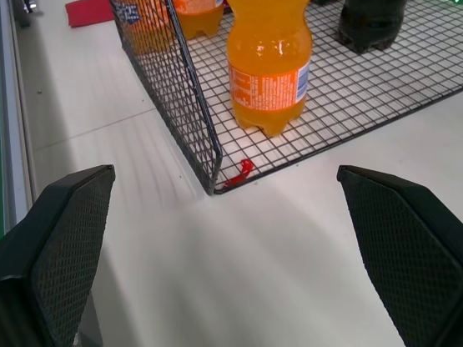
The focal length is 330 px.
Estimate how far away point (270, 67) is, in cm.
23.5
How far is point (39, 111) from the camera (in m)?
0.35
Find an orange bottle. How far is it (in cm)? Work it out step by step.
Location: (269, 38)
Edge pixels: (227, 41), (311, 41)
Apparent span = 311 - 227 = 84 px
True span: about 6.1 cm
Depth = focal length * true span / apparent span = 330 * 6.1 / 84 = 24.0 cm
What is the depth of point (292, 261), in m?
0.21
